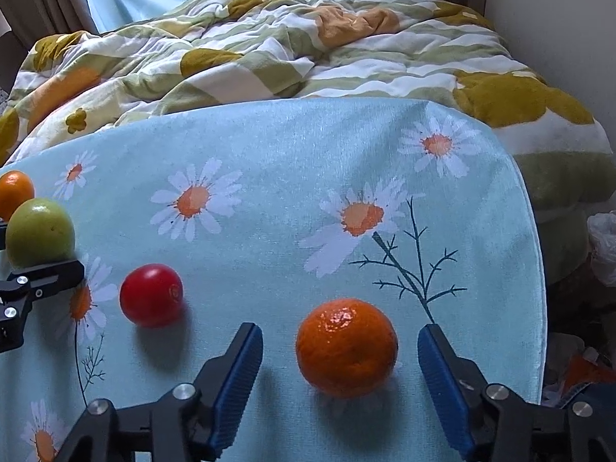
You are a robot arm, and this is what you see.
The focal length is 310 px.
### Claim one: the small mandarin at (346, 348) sits left of the tomato at (152, 295). Claim two: the small mandarin at (346, 348) sits right of the tomato at (152, 295). Which claim is false, the first claim or the second claim?
the first claim

### A vertical partition drawn in the image halfway between the tomato at (152, 295) and the small mandarin at (346, 348) splits the picture in two. Which part holds the small mandarin at (346, 348): left or right?
right

